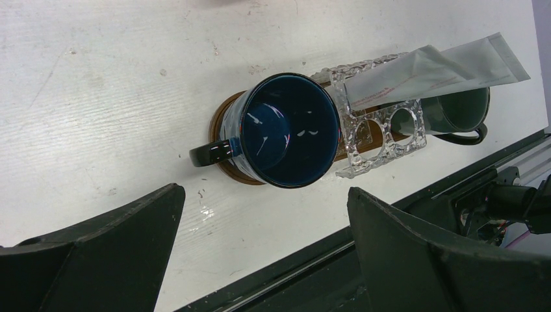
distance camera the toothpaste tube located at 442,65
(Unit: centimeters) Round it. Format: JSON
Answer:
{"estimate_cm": 18}
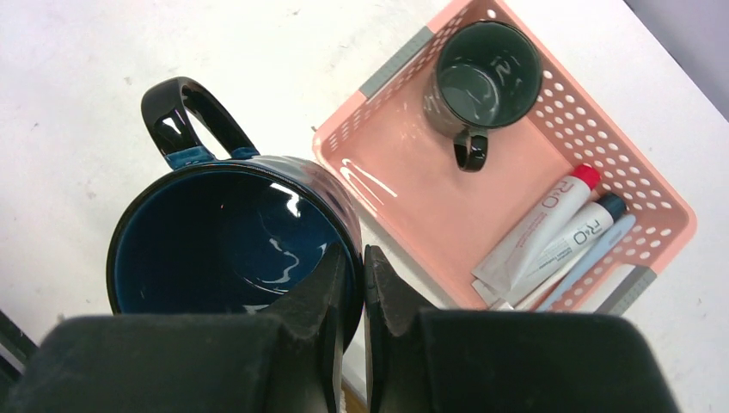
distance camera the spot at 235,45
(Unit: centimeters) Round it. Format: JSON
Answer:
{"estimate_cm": 38}
